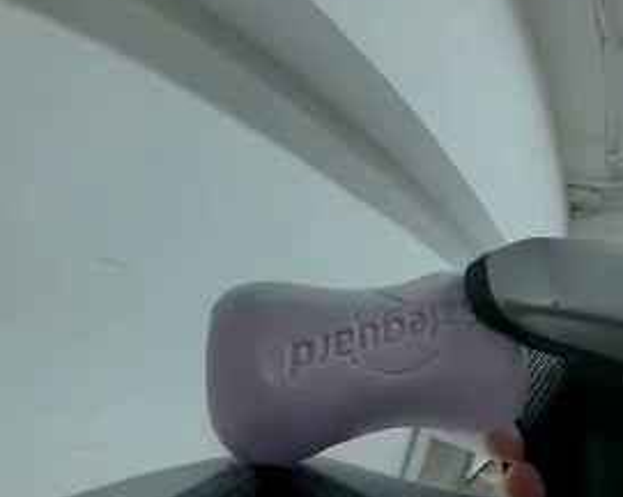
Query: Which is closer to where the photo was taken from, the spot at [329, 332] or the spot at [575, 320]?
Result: the spot at [575, 320]
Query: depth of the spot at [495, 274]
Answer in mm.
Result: around 89 millimetres
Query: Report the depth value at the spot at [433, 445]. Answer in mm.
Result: around 1261 millimetres
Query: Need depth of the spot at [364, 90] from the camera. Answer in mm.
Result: around 671 millimetres
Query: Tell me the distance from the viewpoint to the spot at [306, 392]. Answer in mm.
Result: around 94 millimetres
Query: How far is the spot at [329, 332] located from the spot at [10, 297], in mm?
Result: around 443 millimetres
